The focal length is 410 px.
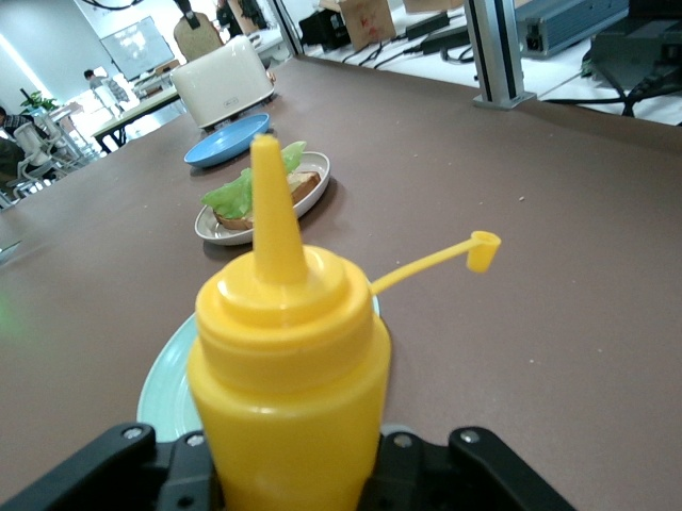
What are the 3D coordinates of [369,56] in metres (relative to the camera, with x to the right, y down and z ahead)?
(0.067, -0.524, 1.071)

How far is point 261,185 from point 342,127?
655 mm

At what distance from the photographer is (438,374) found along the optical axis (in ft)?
0.854

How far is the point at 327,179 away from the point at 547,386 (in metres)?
0.354

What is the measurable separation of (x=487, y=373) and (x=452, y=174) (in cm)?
25.6

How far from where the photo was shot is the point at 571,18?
0.588 metres

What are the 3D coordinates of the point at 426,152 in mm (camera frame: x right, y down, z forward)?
(102, -128, 506)

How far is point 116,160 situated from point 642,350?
4.824 feet

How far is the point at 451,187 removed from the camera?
423mm

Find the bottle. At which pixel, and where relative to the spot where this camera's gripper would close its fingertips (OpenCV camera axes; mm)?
[289, 363], offset (0, -39, -82)

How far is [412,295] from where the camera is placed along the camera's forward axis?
32.4 centimetres

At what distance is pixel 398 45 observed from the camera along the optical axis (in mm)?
1055

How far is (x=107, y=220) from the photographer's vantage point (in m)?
0.819

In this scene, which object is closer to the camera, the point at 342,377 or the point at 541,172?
the point at 342,377

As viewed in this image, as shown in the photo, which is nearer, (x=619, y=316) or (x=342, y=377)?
(x=342, y=377)

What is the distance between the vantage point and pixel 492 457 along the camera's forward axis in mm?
95

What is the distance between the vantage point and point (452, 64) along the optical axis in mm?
757

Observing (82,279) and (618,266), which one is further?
(82,279)
